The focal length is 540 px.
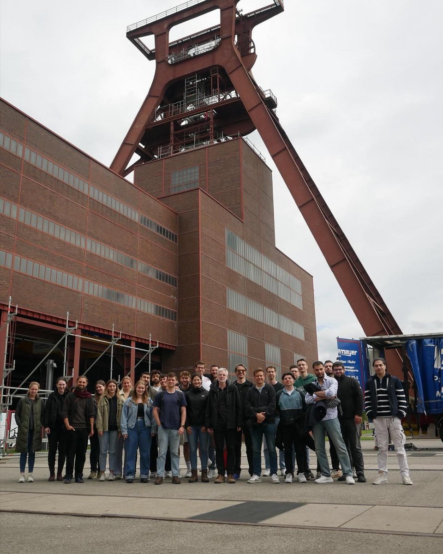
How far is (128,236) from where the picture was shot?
132 ft

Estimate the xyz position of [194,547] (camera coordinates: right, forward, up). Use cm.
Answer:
(-22, 455, -229)

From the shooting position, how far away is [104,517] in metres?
6.03

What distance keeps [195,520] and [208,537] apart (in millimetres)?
763

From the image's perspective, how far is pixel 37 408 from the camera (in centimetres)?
1052

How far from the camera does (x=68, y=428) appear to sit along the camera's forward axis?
10070 mm

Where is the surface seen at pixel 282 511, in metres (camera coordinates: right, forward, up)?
(0.69, 6.11, -2.66)

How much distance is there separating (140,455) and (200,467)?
3701 millimetres

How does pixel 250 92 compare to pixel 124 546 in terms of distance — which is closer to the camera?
pixel 124 546

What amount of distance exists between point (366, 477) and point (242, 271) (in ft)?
140

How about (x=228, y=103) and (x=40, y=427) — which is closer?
(x=40, y=427)

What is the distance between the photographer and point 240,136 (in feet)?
182

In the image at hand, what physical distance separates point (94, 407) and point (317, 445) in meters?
4.37

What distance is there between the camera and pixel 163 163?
57156 mm

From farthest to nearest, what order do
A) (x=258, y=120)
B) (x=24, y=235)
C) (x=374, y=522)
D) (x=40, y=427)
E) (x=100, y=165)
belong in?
(x=258, y=120) > (x=100, y=165) > (x=24, y=235) > (x=40, y=427) > (x=374, y=522)

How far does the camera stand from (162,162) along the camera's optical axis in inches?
2253

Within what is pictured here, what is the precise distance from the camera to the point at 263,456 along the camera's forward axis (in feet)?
53.1

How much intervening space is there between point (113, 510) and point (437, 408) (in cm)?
1159

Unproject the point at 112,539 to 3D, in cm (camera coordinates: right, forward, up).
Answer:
(-100, 492, -240)

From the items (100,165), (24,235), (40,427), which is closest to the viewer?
(40,427)

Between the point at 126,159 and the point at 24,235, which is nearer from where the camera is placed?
the point at 24,235

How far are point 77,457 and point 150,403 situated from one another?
1.67 m

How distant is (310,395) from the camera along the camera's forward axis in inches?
366
